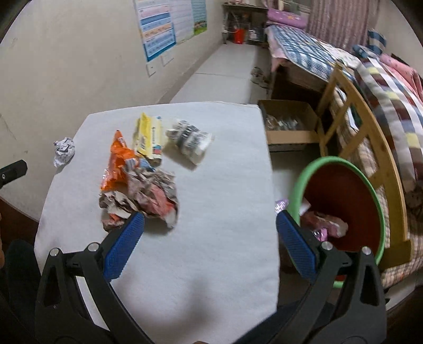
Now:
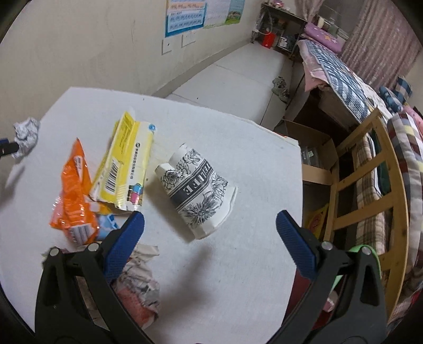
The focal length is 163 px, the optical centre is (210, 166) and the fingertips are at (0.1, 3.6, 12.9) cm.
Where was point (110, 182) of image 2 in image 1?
[142, 145]
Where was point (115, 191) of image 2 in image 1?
[145, 149]
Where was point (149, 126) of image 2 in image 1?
[157, 117]
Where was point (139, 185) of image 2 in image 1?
[159, 145]
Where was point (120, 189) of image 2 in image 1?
[148, 149]
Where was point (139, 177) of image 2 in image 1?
[158, 142]
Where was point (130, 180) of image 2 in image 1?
[153, 144]
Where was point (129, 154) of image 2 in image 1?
[149, 133]
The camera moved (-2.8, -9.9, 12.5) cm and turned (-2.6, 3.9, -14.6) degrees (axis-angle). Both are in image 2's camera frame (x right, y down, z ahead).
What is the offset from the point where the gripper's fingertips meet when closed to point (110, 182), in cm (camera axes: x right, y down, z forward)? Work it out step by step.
Same point in image 1: (142, 145)
Lens distortion: too large to triangulate
Depth ≈ 13.6 cm
Right of the camera ≈ -9.8 cm
Down from the camera ≈ 1.6 cm
From the fingertips = (right, down, depth) - fingertips = (-9.8, 1.6, 13.6) - (0.1, 3.6, 12.9) = (-9.9, -2.0, 0.7) cm
Between the fingers? no
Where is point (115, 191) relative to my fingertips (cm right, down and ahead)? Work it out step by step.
Same point in image 1: (145, 149)
Lens distortion: too large to triangulate
Depth ≈ 14.2 cm
Right of the camera ≈ -9.6 cm
Down from the camera ≈ 2.5 cm
From the fingertips = (right, down, depth) - fingertips = (-9.6, 2.5, 14.2) - (0.1, 3.6, 12.9) = (-9.7, -1.1, 1.3) cm
Between the fingers? no
